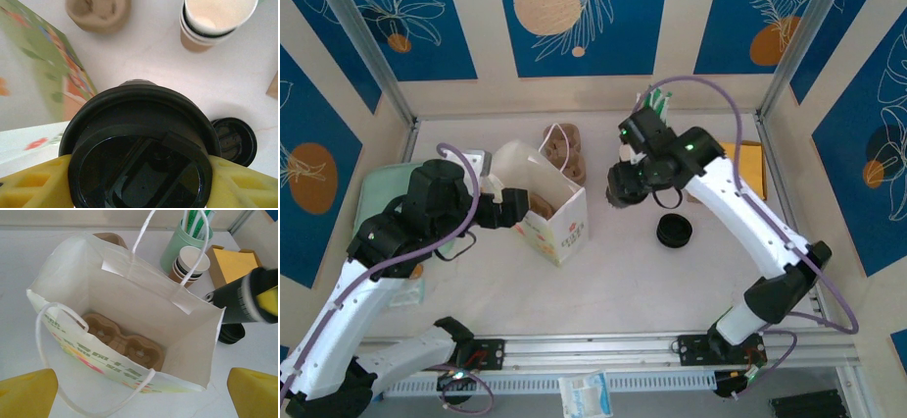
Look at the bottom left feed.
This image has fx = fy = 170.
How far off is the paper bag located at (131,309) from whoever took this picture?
33.3cm.
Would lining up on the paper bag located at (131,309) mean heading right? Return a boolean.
False
